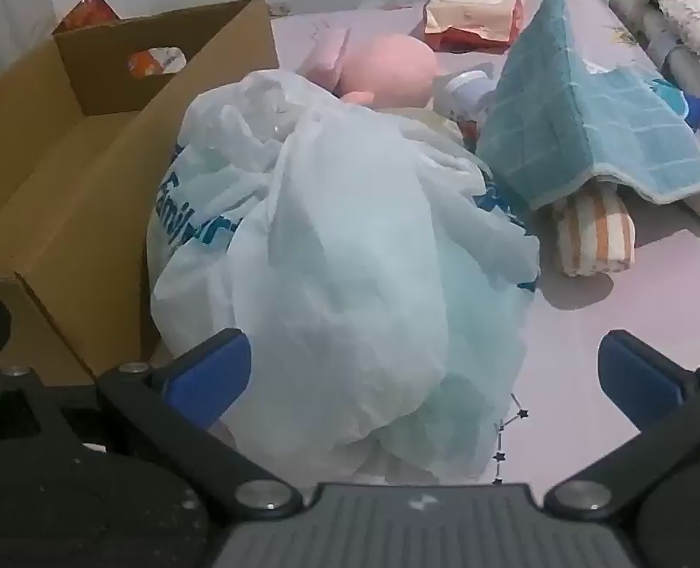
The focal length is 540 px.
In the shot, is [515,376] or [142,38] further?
[142,38]

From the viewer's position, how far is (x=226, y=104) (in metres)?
0.277

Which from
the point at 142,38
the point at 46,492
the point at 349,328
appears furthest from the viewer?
the point at 142,38

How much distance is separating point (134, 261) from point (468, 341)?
212 mm

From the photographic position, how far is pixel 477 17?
0.522 m

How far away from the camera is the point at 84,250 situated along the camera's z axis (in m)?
0.276

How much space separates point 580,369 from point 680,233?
5.19 inches

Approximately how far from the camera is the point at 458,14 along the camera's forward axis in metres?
0.527

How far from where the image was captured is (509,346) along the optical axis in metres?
0.242

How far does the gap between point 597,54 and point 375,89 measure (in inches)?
10.44

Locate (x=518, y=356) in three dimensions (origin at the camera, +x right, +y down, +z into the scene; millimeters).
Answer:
(80, 36, 253)

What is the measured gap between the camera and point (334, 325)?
19.2 cm

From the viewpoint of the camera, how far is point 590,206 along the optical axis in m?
0.287

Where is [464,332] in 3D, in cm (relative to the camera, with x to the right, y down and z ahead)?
(4.6, 2.0, 21.8)

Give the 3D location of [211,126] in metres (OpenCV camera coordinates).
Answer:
(-0.072, -0.078, 0.265)

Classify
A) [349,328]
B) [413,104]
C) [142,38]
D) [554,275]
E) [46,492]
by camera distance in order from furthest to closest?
[142,38] → [413,104] → [554,275] → [349,328] → [46,492]

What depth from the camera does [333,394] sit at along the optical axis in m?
0.195

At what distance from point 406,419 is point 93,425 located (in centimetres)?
14.9

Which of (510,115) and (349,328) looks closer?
(349,328)

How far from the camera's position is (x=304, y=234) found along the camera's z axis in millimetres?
208

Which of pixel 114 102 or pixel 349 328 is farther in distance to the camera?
pixel 114 102

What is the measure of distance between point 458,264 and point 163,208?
153mm

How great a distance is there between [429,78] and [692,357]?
1.003 feet
